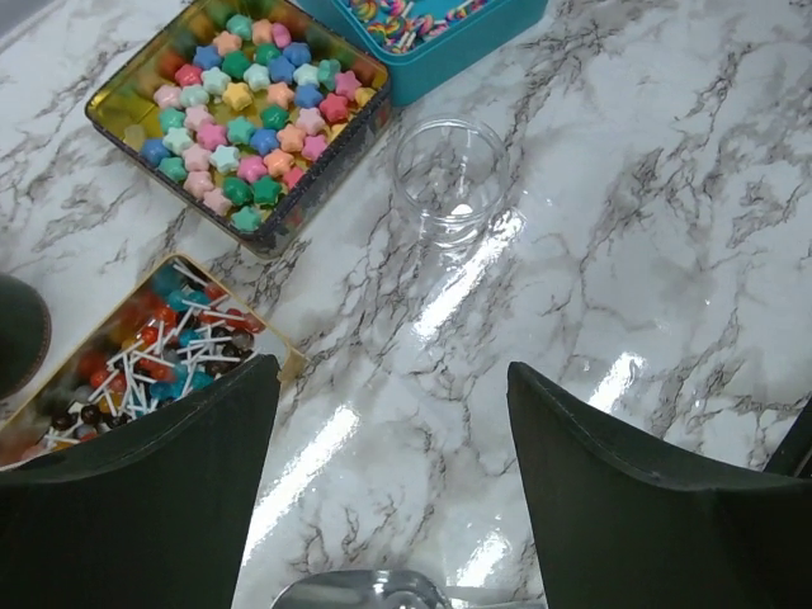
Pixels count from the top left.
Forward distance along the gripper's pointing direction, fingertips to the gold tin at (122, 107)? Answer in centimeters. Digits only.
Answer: 29.6
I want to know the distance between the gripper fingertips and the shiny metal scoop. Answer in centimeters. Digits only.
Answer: 26.2
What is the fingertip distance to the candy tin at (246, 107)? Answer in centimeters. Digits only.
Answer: 35.8
